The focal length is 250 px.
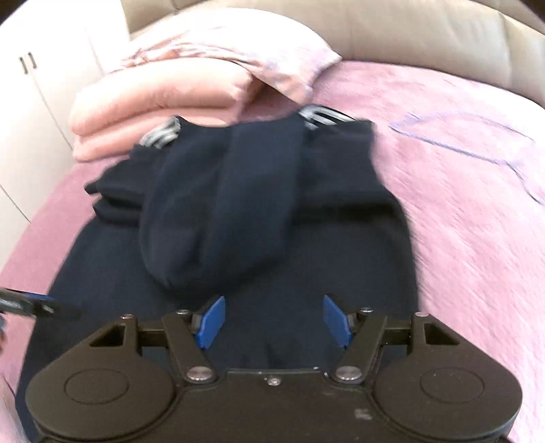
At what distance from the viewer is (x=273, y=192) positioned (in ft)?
0.833

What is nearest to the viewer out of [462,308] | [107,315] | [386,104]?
[462,308]

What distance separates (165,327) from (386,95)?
64.2 cm

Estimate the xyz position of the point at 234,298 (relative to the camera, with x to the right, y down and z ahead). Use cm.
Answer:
(-3.9, 5.6, 22.5)

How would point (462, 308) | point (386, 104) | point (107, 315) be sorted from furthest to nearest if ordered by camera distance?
point (386, 104) > point (107, 315) > point (462, 308)

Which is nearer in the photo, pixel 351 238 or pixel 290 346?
pixel 290 346

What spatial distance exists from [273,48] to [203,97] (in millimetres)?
185

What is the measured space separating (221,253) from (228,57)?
16.53 inches

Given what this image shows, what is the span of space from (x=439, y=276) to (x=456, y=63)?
3.129 ft

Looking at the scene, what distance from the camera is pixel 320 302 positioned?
0.208 metres

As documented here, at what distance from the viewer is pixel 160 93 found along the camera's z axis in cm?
43.5

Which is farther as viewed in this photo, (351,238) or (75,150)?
(75,150)

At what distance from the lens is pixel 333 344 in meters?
0.181

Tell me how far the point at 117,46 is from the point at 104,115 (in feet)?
3.387

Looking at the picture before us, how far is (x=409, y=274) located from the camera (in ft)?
0.683

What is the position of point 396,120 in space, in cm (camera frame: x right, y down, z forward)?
(22.6, -21.7, 40.4)

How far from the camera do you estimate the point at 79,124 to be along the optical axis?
499 millimetres

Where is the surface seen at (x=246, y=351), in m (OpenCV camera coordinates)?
(-0.024, 0.093, 0.189)

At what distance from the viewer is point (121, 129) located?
20.37 inches

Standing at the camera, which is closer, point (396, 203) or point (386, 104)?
point (396, 203)

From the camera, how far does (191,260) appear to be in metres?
0.233

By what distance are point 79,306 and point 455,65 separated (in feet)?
4.064

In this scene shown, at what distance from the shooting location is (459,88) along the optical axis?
21.20 inches
